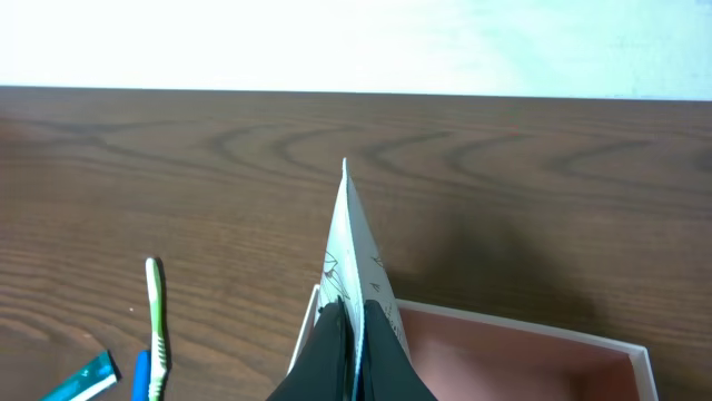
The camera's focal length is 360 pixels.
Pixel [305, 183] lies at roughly 397 mm from the camera.
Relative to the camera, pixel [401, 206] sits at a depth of 365 mm.
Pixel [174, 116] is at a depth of 490 mm.
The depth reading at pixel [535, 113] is 413 mm.
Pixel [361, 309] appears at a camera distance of 81 mm.
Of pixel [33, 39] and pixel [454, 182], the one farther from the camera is pixel [33, 39].
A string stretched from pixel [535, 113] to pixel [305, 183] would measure 275 mm.
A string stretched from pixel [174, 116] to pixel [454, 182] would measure 380 mm.
